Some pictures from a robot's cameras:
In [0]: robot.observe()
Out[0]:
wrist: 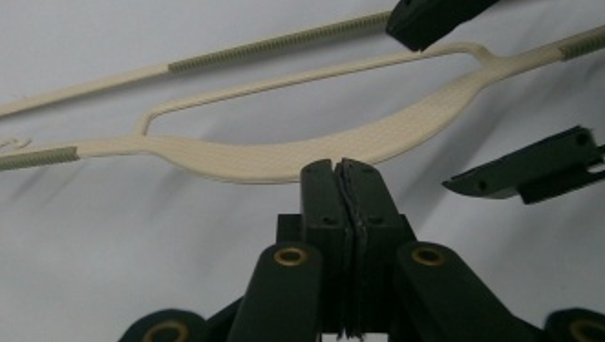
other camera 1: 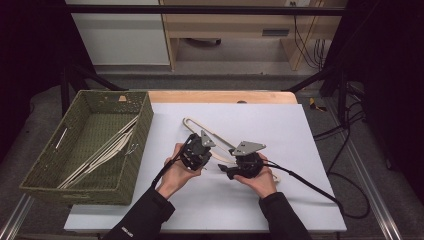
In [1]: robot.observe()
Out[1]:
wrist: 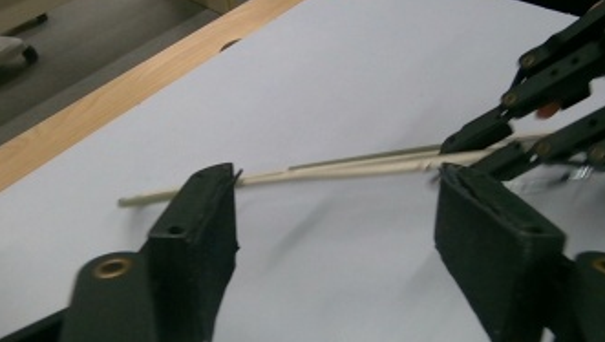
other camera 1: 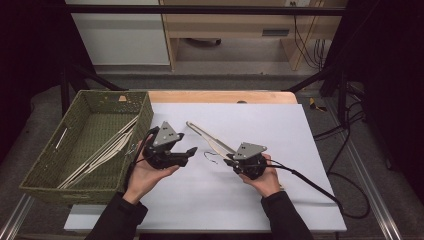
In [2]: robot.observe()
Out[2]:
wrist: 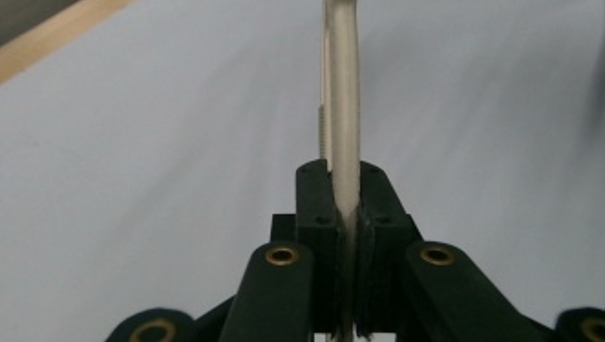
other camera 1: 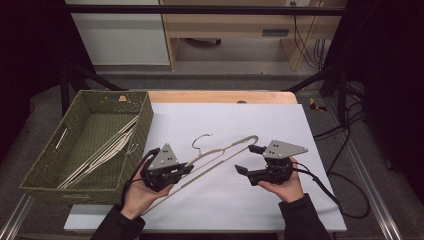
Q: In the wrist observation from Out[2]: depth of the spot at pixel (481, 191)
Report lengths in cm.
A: ~27.5 cm
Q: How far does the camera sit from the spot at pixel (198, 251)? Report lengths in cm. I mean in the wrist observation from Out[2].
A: ~25.7 cm
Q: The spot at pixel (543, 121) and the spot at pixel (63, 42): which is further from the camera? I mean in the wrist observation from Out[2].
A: the spot at pixel (63, 42)
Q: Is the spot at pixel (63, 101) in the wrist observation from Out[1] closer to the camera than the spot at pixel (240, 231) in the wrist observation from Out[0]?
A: no
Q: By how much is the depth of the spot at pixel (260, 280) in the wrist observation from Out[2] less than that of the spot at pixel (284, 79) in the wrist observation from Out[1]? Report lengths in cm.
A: 34.7 cm
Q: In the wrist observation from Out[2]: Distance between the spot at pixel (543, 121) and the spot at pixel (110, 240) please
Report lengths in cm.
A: ~33.1 cm
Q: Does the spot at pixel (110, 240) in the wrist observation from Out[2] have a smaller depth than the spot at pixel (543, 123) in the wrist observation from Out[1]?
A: yes
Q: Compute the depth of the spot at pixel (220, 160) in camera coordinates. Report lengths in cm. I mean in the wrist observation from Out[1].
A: ~35.1 cm
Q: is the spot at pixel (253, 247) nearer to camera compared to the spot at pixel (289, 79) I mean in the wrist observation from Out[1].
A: yes
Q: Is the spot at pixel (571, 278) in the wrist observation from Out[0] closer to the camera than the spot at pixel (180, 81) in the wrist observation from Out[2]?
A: yes
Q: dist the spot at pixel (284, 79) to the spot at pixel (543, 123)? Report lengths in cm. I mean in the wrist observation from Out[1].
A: ~24.3 cm
